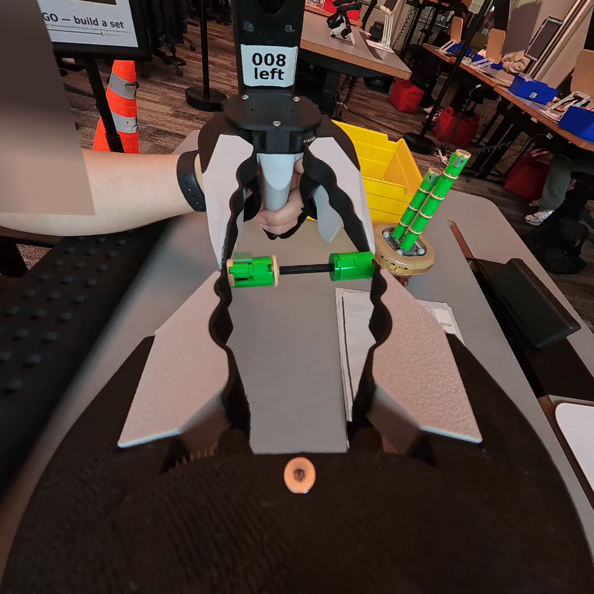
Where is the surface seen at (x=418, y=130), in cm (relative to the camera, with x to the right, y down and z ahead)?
(160.7, -217.7, 337.8)

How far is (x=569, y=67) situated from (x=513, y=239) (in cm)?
734.9

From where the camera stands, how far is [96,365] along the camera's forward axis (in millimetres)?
258

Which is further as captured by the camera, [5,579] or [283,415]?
[283,415]

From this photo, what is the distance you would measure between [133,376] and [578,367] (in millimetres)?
537

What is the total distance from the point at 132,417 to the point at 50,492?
0.055 ft

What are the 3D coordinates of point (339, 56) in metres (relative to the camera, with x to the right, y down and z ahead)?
(0.208, -1.146, 1.229)

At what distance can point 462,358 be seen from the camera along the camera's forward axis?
0.079 m

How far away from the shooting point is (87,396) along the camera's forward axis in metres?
0.240

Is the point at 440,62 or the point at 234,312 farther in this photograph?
the point at 440,62

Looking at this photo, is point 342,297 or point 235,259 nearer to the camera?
point 235,259

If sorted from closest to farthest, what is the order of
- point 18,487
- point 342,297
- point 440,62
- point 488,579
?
point 488,579, point 18,487, point 342,297, point 440,62

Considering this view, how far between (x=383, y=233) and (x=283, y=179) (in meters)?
0.228

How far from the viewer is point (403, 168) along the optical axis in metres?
0.490

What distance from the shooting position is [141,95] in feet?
7.761

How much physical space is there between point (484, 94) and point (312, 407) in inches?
136.39

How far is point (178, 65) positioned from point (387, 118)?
2.568m

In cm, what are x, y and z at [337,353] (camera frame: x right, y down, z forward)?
(4.8, 6.6, 31.2)

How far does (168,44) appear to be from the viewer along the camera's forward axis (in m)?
2.497

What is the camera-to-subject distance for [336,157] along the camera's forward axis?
179 millimetres

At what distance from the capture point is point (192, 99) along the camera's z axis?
2.356m

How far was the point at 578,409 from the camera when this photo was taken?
0.320 metres

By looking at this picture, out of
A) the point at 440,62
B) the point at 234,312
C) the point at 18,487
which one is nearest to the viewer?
the point at 18,487
